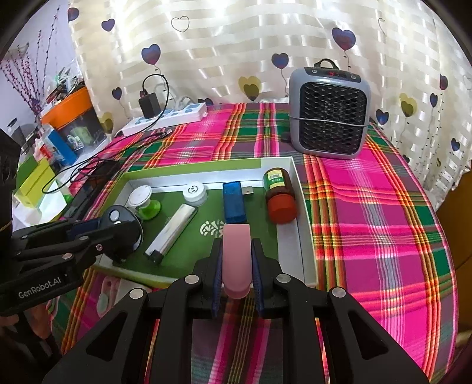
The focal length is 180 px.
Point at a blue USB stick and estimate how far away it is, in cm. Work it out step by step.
Position in the image: (235, 212)
Endpoints: (223, 204), (243, 201)
Size in the image = √((243 − 223)² + (204 − 201)²) = 20 px
Physical size ≈ 2.1 cm
Distance = focal length × physical size / size in the image = 180 × 2.1 / 20 = 18.9 cm
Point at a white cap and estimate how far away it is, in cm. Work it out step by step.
Position in the image: (194, 191)
Endpoints: (183, 197), (205, 190)
Size in the image = √((205 − 183)² + (197 − 190)²) = 23 px
Physical size ≈ 2.7 cm
Distance = focal length × physical size / size in the image = 180 × 2.7 / 23 = 21.1 cm
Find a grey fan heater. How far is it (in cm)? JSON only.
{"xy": [328, 100], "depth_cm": 18.4}
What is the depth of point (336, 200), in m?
0.191
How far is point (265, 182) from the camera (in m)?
0.194
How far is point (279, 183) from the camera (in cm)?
17.9
